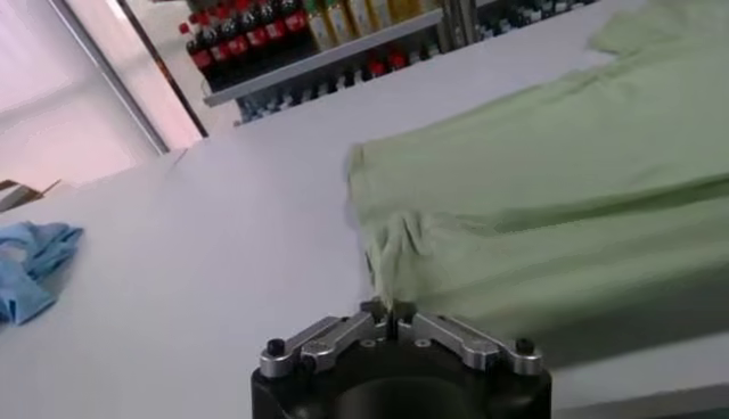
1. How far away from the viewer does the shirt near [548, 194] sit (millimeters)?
301
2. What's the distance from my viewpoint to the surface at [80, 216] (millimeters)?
632
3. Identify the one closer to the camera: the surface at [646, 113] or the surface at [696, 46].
surface at [646, 113]
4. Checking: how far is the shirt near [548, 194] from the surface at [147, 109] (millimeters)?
2229
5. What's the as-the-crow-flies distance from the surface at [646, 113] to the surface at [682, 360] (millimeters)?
237
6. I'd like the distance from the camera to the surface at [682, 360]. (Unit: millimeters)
191
